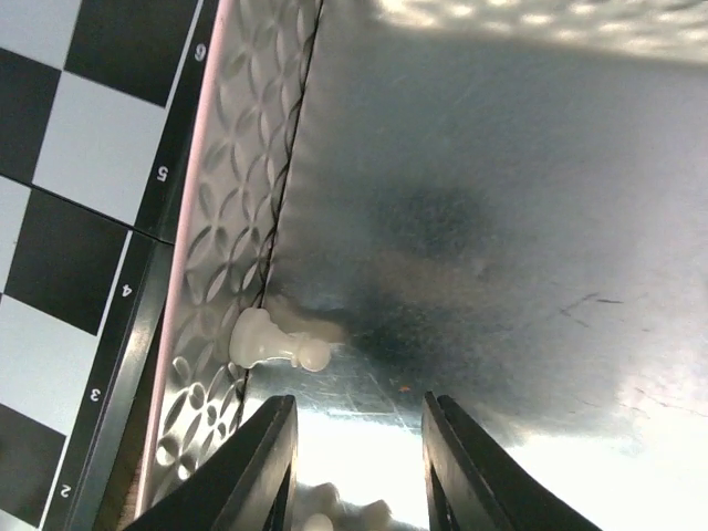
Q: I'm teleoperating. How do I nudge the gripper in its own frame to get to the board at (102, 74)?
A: left: 6.7 cm, up: 6.9 cm and forward: 4.9 cm
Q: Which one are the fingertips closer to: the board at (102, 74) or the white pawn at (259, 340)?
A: white pawn
